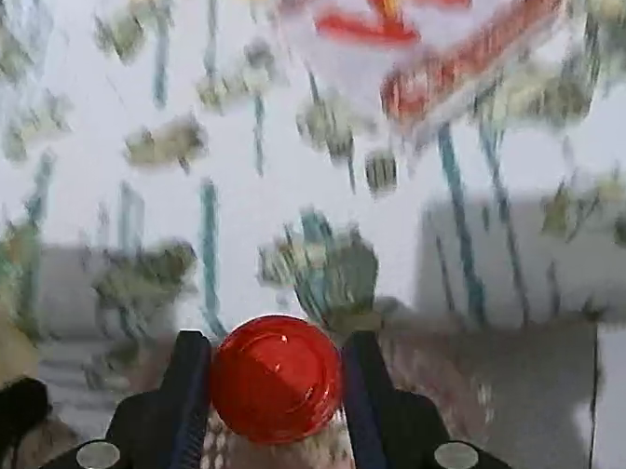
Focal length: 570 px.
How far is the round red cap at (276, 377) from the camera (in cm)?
13.1
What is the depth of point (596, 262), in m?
0.187
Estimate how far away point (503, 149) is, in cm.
21.7
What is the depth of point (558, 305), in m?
0.191
